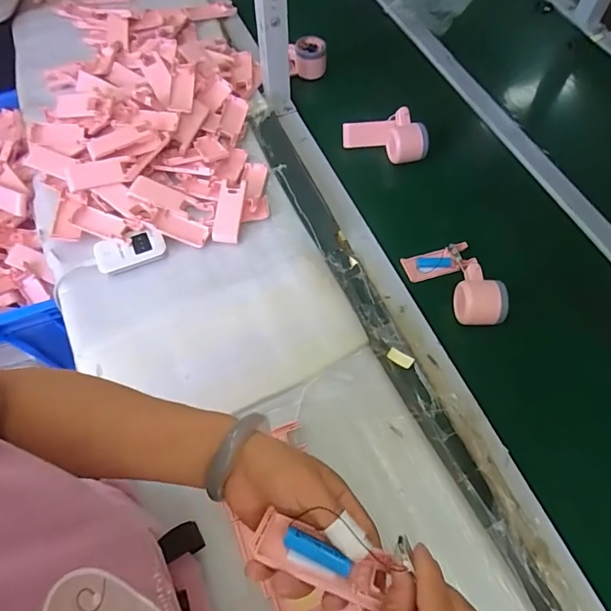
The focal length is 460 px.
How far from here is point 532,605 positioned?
0.458 metres

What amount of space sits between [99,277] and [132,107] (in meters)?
0.296

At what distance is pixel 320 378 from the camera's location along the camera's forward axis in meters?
0.571

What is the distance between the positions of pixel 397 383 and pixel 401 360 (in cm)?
3.0

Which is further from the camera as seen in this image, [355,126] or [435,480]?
[355,126]

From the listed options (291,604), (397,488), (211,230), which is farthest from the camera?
(211,230)

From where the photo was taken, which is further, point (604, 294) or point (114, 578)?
point (604, 294)

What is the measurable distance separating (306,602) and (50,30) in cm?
109.9

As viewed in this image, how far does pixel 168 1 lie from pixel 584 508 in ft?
4.093

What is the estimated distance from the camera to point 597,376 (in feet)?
2.251

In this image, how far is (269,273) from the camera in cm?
64.4

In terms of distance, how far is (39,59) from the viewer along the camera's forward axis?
894 mm

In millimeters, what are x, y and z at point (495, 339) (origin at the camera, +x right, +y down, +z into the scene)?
(313, 55, 752)

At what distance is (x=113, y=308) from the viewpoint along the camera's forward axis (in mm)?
618

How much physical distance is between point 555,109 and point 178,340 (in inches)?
35.91

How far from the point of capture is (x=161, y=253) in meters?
0.659

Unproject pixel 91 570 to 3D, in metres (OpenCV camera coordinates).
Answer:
(-0.111, 0.138, 0.238)

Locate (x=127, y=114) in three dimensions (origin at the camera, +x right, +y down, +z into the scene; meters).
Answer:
(-0.288, -0.308, 0.738)

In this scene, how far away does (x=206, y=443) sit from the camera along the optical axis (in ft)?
1.121

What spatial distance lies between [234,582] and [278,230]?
44.6cm

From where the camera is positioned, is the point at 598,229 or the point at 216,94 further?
the point at 216,94

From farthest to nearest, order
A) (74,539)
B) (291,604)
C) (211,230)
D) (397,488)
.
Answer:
(211,230), (397,488), (291,604), (74,539)

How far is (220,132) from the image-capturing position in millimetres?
757
